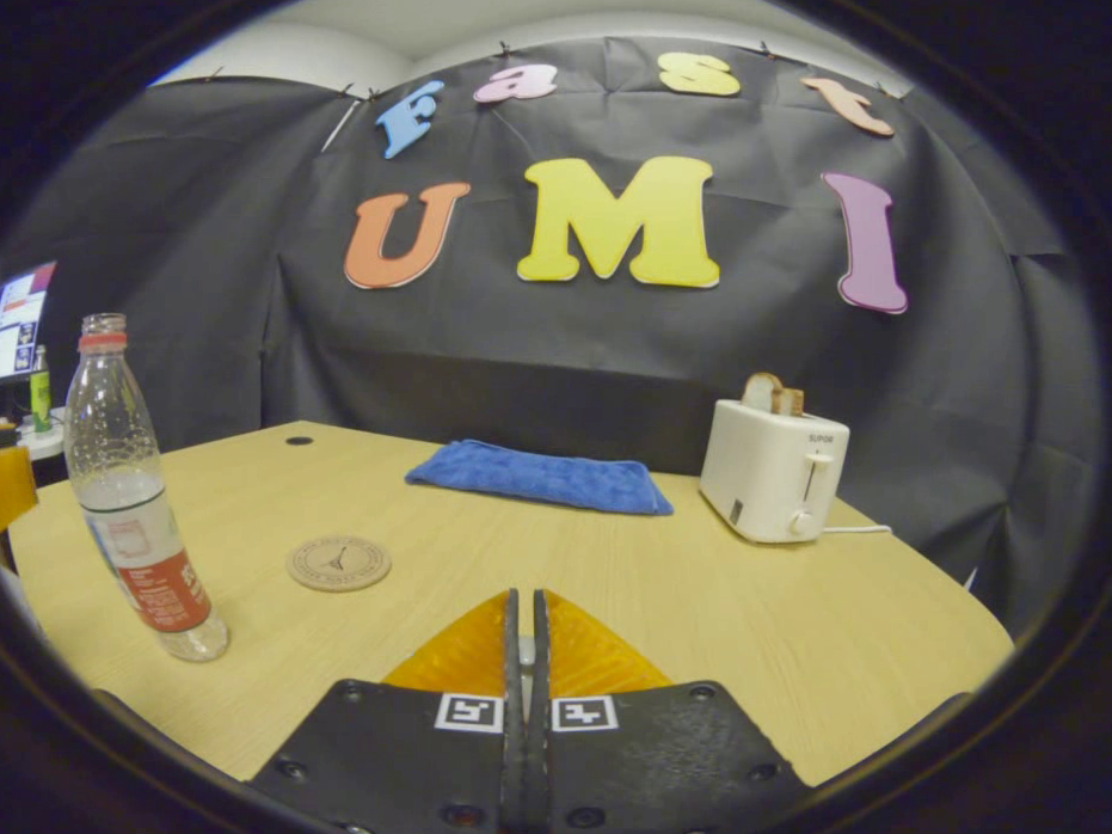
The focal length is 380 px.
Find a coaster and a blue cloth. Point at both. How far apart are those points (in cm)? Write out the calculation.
Coaster: pixel (333, 564), depth: about 27.5 cm
Blue cloth: pixel (609, 486), depth: about 51.2 cm
Offset in the image plane: about 28.2 cm
Depth offset = 51.2 - 27.5 = 23.7 cm
Total distance = sqrt(offset in the image plane^2 + depth offset^2) = sqrt(28.2^2 + 23.7^2) = 36.8 cm
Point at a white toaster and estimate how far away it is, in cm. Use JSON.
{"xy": [774, 457], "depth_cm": 35.2}
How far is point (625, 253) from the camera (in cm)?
58.0
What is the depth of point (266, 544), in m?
0.286
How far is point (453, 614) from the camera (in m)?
0.243
